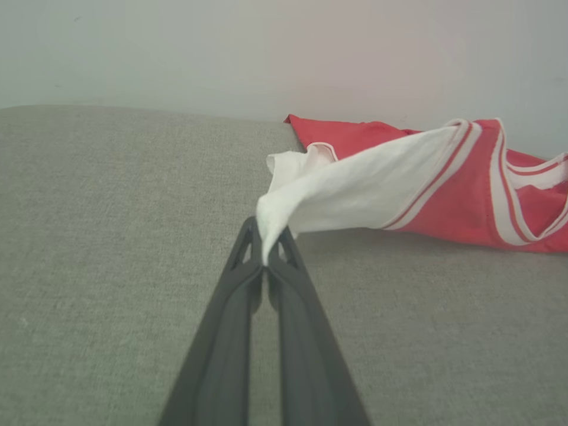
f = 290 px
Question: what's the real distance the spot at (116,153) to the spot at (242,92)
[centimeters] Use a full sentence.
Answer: The direct distance between the spot at (116,153) and the spot at (242,92) works out to 30.0 centimeters.

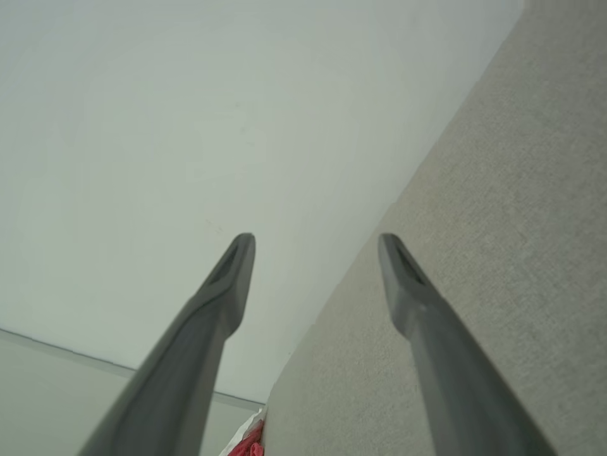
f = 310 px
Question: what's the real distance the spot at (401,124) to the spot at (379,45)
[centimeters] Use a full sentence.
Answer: The direct distance between the spot at (401,124) and the spot at (379,45) works out to 14.1 centimeters.

